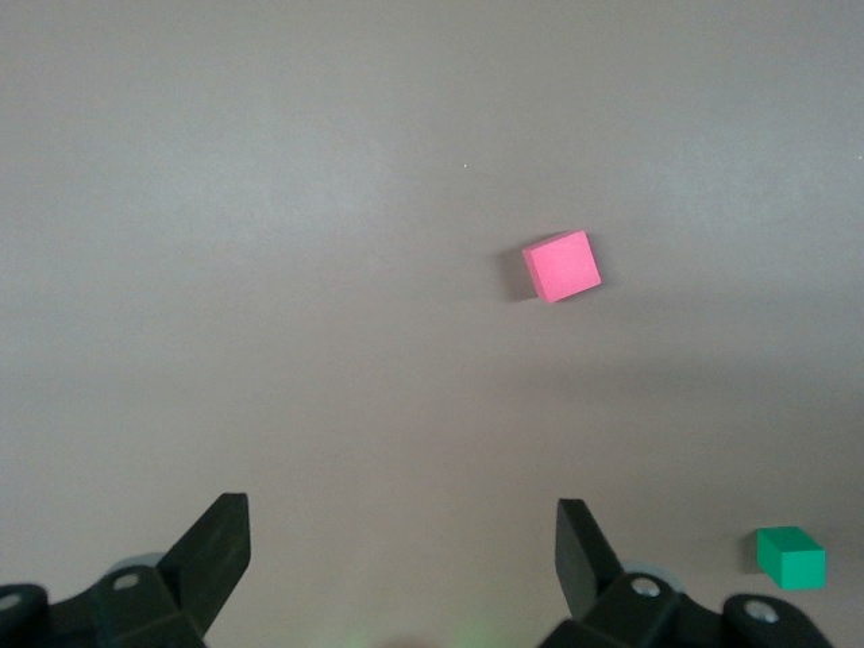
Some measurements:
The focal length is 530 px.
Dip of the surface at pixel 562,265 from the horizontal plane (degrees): 0
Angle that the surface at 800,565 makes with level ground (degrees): 2
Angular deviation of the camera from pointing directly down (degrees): 10
